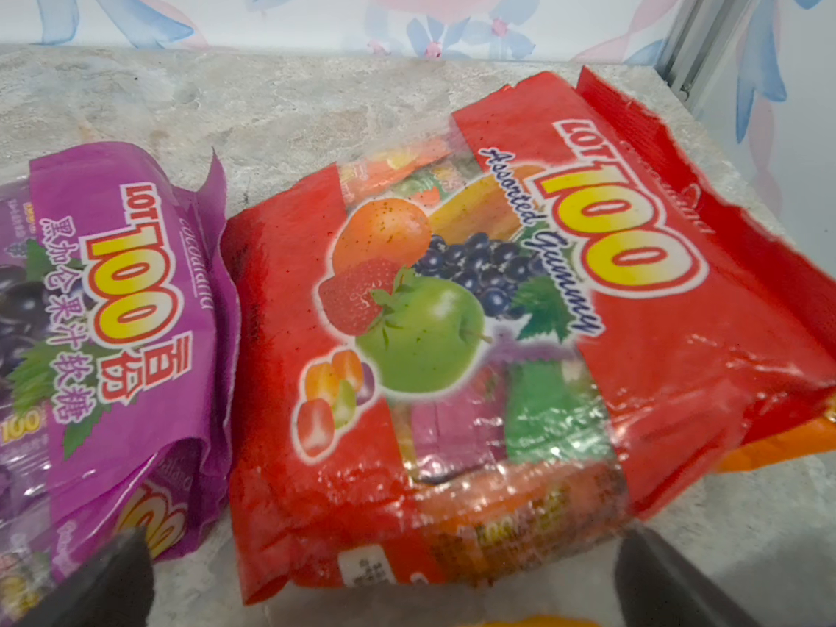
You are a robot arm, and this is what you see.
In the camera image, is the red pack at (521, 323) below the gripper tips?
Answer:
nope
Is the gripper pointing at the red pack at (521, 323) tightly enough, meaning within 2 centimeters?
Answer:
nope
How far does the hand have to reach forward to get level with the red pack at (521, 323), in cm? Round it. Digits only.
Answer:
5
